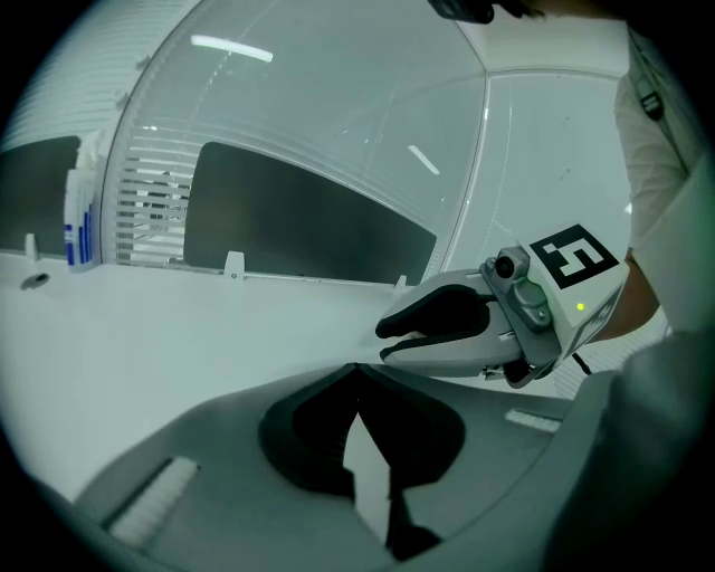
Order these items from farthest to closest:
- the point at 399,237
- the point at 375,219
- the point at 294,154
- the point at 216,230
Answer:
the point at 399,237
the point at 375,219
the point at 294,154
the point at 216,230

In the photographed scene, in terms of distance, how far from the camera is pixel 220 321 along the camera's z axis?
0.19m

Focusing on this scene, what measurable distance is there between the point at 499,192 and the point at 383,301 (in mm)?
779

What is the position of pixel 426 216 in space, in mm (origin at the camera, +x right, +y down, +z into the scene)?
(279, -282, 640)

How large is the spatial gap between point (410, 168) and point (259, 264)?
56.6cm

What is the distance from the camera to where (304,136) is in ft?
0.98

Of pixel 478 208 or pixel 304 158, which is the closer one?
pixel 304 158

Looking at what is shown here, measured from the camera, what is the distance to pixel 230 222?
0.883 ft

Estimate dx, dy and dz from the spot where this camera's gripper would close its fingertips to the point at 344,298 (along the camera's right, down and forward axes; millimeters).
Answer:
(-42, -18, 300)

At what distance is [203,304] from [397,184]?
59.1cm

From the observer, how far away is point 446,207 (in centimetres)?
70.1

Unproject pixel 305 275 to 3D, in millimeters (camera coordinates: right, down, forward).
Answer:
(-134, -23, 416)

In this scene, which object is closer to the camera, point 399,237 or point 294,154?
point 294,154

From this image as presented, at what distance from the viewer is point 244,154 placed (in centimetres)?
23.4

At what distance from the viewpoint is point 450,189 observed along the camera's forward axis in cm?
68.7

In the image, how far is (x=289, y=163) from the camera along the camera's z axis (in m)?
0.29

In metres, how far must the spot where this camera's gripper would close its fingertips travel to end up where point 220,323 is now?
0.21

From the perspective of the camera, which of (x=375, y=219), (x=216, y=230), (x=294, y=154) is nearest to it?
(x=216, y=230)

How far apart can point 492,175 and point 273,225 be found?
979mm

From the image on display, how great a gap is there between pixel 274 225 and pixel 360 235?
0.23 meters

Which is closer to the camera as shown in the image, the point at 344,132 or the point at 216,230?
the point at 216,230

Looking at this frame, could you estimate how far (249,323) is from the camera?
0.717 feet

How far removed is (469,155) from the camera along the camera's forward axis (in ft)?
2.21

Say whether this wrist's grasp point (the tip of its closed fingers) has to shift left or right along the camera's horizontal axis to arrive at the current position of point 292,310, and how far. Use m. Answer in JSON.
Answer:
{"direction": "left", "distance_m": 0.127}

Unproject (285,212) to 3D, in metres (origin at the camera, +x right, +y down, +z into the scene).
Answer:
(-0.155, -0.153, 0.327)

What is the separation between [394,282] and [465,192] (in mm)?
652
